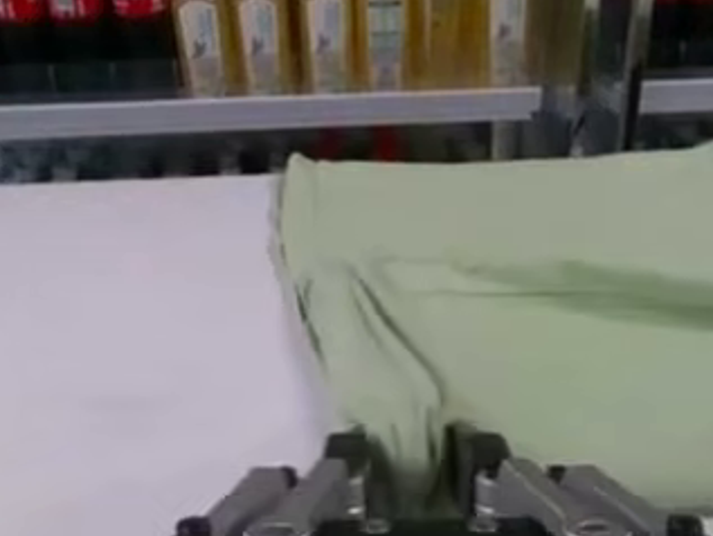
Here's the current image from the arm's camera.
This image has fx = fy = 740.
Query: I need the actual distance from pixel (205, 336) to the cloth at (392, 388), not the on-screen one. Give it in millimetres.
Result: 82
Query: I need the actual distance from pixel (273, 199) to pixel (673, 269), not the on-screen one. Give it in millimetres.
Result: 213
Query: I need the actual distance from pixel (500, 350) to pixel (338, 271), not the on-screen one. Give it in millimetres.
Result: 82
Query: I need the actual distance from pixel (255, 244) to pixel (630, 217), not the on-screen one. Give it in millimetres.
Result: 183
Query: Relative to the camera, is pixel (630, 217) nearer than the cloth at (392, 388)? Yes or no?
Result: No.
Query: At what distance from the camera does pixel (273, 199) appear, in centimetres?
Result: 41.3
